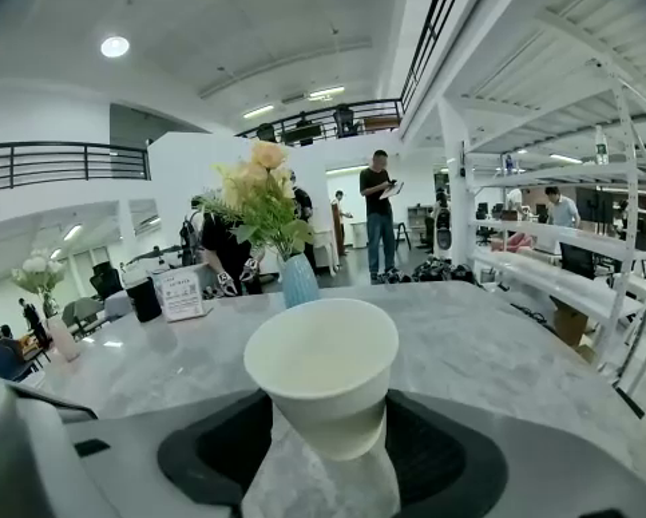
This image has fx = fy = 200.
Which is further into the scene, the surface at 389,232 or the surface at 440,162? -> The surface at 440,162.
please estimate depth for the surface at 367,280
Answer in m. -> 2.83 m.
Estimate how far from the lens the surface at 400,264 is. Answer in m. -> 3.50 m.
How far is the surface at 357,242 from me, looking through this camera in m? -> 5.22 m.
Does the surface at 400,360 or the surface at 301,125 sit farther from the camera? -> The surface at 301,125.
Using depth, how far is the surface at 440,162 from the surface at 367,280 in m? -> 4.17 m.
